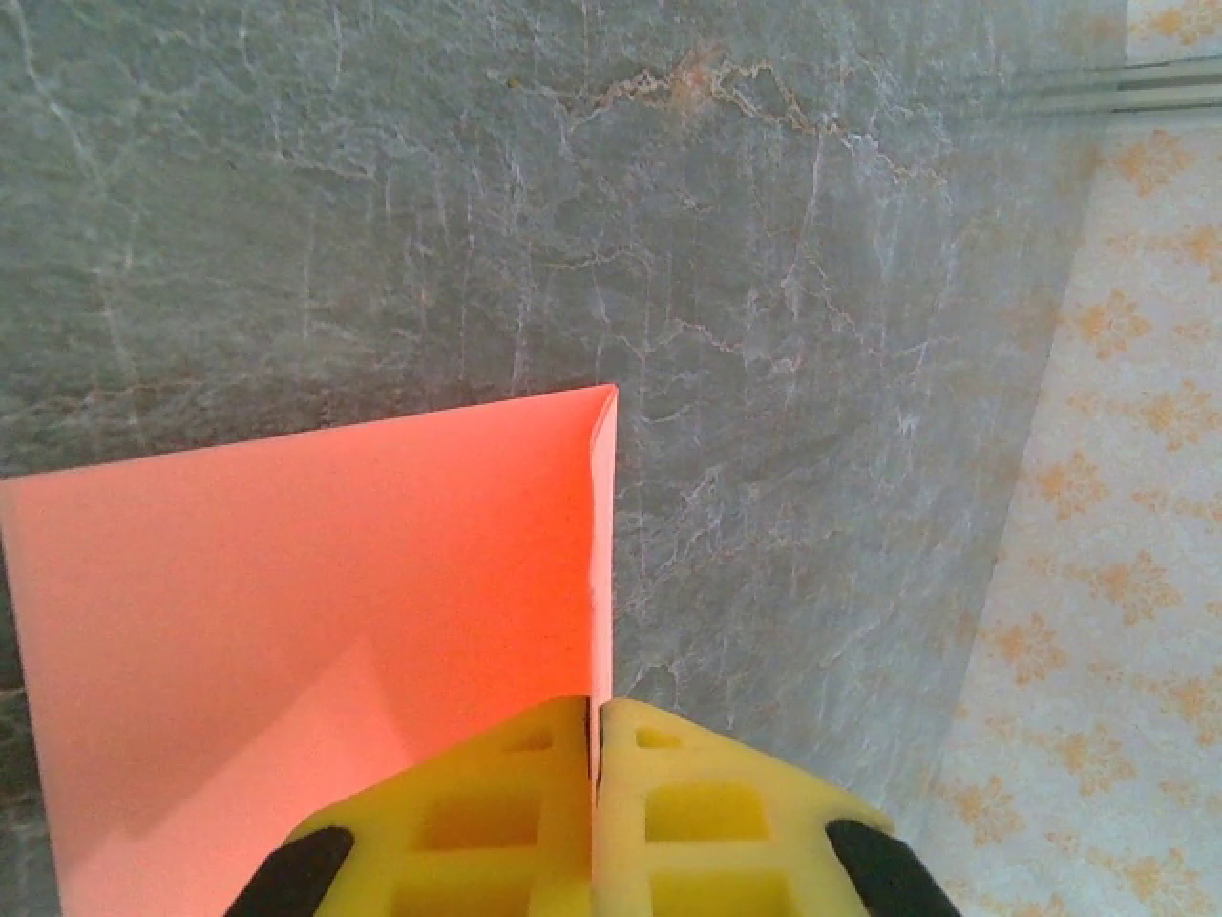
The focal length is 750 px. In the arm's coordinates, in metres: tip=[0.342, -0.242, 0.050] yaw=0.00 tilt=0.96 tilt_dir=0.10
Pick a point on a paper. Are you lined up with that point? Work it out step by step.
Paper: at (270, 621)
Spot straight below the gripper: (431, 650)
Error right in the image ≈ -0.022 m
Error up in the image ≈ 0.016 m
Image right, in the arm's axes = (cos(yaw), sin(yaw)) = (cos(0.00), sin(0.00)) = (1.000, 0.000)
Image up, in the arm's axes = (-sin(yaw), cos(yaw)) = (0.000, 1.000)
Move = error right × image right + error up × image up = -0.022 × (1.000, 0.000) + 0.016 × (0.000, 1.000) = (-0.022, 0.016) m
Goal = tip + move = (0.342, -0.242) + (-0.022, 0.016) = (0.320, -0.226) m
Distance to move = √((-0.022)² + 0.016²) = 0.027 m
Lined up (within 0.02 m)? 0.027 ≥ 0.02, so no
